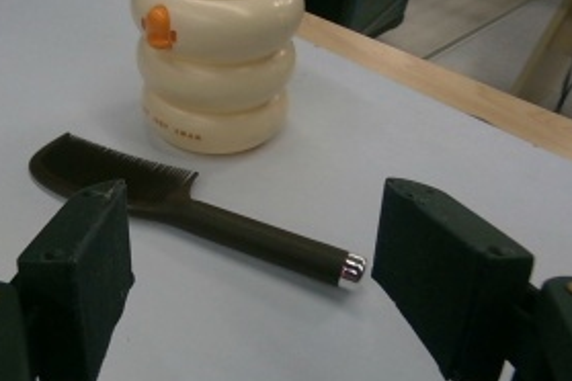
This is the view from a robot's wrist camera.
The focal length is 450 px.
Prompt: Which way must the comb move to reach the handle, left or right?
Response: right

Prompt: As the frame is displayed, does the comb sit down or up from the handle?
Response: up

